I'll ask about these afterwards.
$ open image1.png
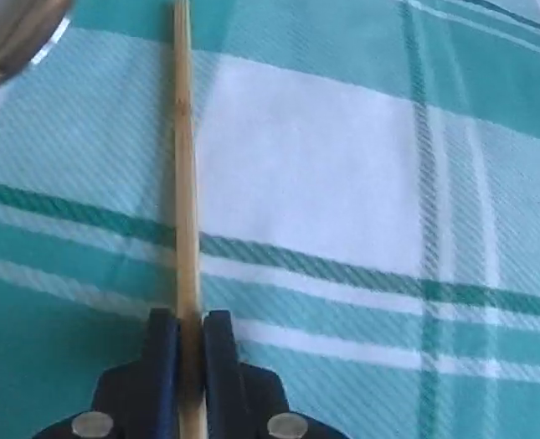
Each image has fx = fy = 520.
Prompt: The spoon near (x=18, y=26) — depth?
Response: 150 mm.

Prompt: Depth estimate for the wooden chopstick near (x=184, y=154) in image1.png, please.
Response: 152 mm.

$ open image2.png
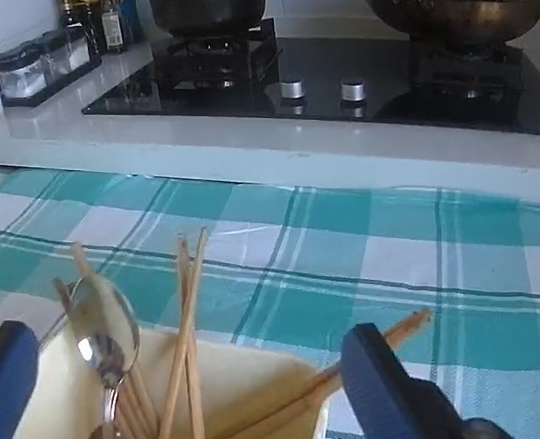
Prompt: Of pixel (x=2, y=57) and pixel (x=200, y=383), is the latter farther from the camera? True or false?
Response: False.

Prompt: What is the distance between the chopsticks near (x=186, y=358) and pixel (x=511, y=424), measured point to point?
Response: 254 mm.

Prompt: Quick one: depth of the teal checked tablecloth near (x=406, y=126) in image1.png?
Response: 183 mm.

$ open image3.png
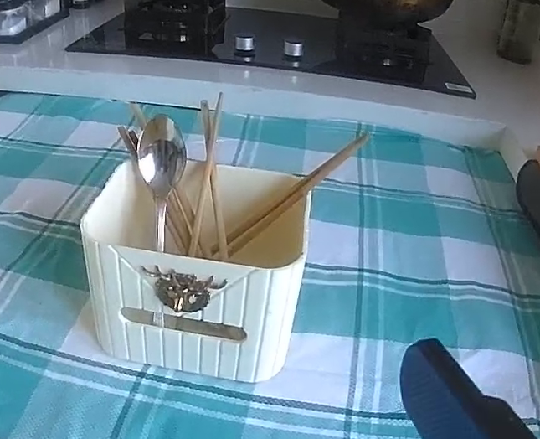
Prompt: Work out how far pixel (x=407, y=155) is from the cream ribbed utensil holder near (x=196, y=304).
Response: 489 mm.

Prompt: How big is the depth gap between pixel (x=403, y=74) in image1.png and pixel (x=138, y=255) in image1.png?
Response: 64 mm.

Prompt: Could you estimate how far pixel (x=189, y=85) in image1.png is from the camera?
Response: 168 mm.

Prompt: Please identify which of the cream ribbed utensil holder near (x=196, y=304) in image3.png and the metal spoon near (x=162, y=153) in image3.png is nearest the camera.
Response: The cream ribbed utensil holder.

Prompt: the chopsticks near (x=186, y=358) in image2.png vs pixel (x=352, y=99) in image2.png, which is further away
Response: Pixel (x=352, y=99) in image2.png.

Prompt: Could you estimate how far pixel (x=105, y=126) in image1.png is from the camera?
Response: 154 mm.

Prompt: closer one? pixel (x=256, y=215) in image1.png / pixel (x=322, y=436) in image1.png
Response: Pixel (x=322, y=436) in image1.png.

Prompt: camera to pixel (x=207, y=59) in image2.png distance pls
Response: 838 mm.

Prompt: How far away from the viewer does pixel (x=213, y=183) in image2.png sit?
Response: 662 mm.

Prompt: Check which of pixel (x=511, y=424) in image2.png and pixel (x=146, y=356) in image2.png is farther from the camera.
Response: Pixel (x=511, y=424) in image2.png.

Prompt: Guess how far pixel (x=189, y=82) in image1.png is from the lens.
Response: 169 mm.

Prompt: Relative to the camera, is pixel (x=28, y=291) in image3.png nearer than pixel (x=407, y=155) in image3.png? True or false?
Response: True.

